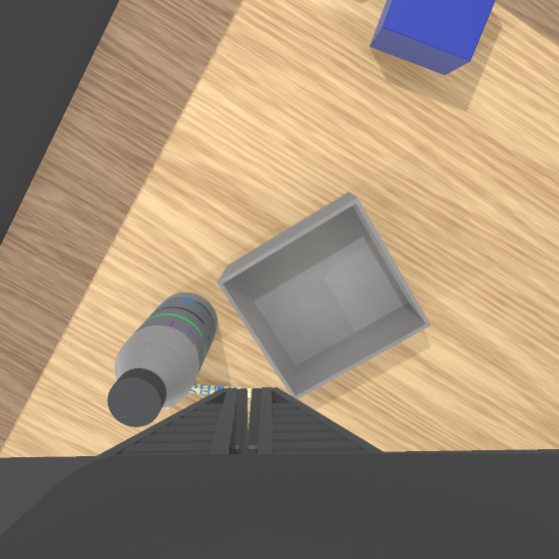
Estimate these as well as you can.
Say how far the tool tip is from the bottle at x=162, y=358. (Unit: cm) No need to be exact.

21

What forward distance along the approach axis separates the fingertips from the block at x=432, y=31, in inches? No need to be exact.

9

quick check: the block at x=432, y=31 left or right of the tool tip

right

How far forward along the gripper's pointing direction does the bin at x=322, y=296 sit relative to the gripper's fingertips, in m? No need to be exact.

0.30

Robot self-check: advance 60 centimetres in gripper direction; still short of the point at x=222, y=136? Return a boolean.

false

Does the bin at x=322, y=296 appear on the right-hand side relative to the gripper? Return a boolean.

true

